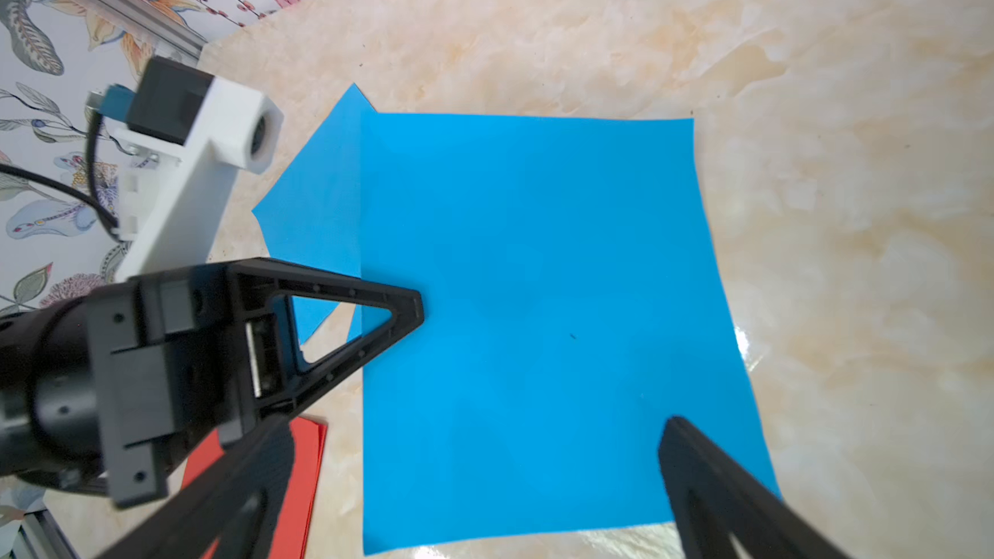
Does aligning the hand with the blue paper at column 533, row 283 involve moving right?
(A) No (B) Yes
(B)
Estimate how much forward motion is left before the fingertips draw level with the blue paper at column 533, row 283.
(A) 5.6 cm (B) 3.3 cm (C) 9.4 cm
(C)
